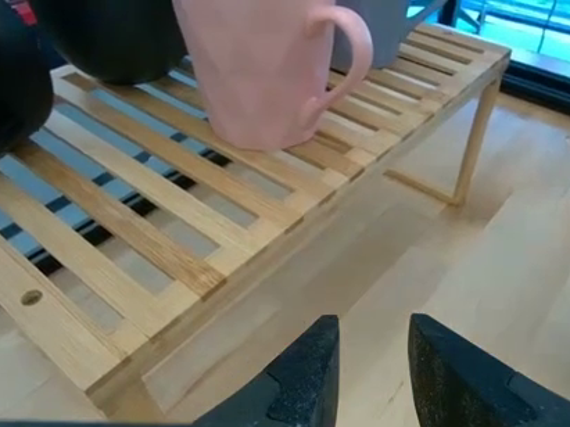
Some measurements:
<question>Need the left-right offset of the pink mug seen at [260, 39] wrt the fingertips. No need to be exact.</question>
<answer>45 millimeters to the left</answer>
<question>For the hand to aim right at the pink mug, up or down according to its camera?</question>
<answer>up</answer>
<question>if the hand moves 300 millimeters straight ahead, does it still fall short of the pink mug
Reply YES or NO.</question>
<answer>NO</answer>
